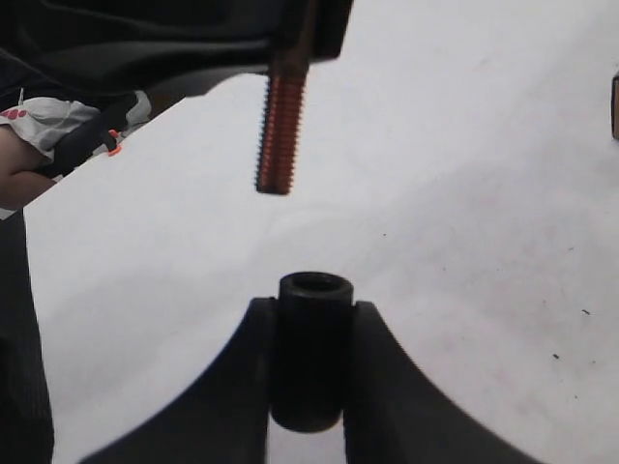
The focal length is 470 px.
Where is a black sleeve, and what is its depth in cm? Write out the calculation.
Pixel: (309, 367)
Opposite edges: (307, 432), (315, 271)
Apparent span = √((315 − 307)² + (432 − 271)²) = 161 px
True span ≈ 3.7 cm
Distance from the camera = focal length × true span / apparent span = 470 × 3.7 / 161 = 10.8 cm
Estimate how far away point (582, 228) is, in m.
0.278
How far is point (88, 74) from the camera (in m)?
0.138
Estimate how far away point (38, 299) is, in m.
0.452
